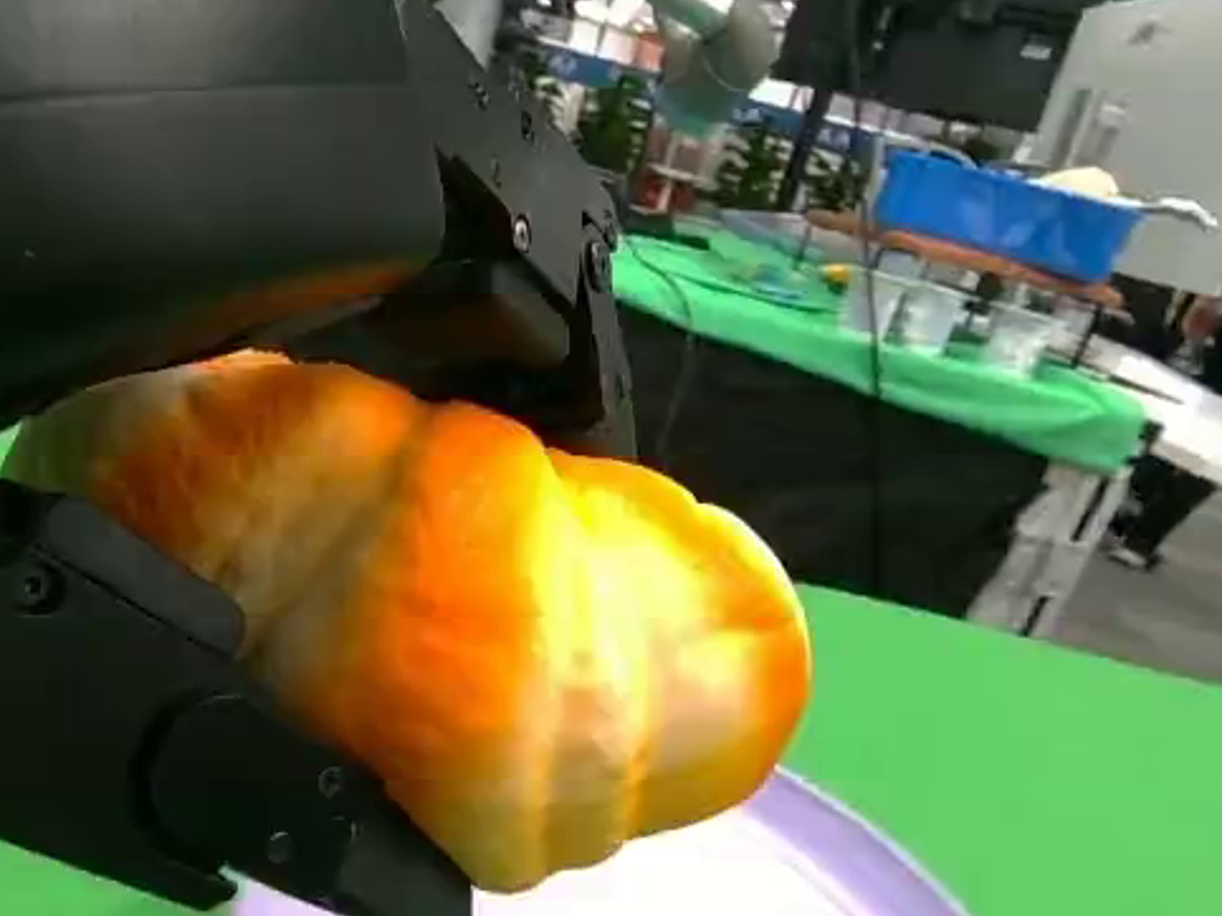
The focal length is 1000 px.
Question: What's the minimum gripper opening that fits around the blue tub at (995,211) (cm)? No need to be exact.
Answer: 8 centimetres

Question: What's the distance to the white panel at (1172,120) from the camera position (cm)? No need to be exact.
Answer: 130 centimetres

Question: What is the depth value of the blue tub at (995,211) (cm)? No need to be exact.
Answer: 97 centimetres

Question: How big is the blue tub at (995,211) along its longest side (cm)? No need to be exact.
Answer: 24 centimetres

